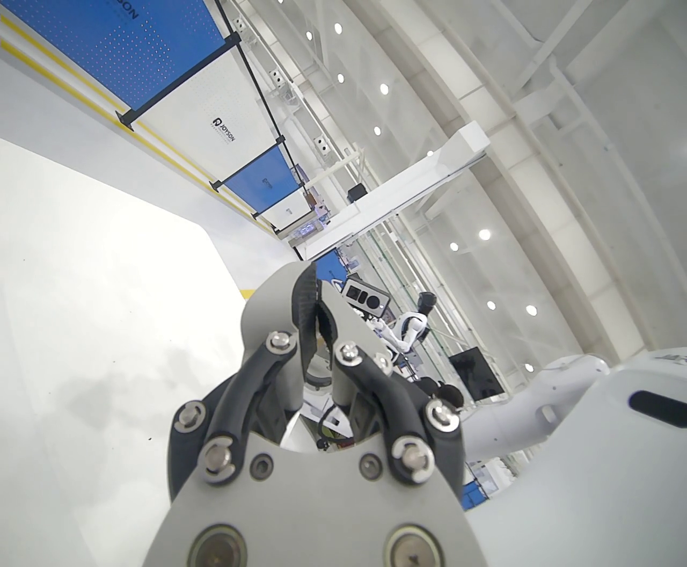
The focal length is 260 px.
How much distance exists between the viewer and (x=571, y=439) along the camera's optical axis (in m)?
0.26

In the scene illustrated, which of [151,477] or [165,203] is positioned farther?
[165,203]

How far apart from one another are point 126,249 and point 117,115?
93.22 inches

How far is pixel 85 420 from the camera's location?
233 mm

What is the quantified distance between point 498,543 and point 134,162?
2520mm

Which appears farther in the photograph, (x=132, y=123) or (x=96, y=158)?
(x=132, y=123)

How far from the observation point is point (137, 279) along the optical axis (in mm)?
404

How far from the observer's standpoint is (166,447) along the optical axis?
29.4cm

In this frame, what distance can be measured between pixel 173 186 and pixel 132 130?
0.52 metres

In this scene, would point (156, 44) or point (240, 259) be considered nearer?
point (156, 44)

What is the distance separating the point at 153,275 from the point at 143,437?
0.27m

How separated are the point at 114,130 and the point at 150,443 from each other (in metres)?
2.38

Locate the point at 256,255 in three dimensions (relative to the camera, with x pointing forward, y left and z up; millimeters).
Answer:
(3498, 937, 429)

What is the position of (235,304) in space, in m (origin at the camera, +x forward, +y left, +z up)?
(0.680, 0.236, -0.047)

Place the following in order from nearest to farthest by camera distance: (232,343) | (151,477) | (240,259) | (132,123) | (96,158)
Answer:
(151,477), (232,343), (96,158), (132,123), (240,259)

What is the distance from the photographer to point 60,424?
0.21 metres

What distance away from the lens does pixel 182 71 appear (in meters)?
1.91

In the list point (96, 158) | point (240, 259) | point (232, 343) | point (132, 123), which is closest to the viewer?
point (232, 343)

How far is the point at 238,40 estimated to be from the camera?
6.314 feet

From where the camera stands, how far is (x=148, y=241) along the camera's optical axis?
1.574 feet

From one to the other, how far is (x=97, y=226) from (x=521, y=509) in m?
0.66

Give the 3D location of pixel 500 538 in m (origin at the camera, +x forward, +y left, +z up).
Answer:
(0.221, -0.167, -0.240)

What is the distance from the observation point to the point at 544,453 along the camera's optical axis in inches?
11.11
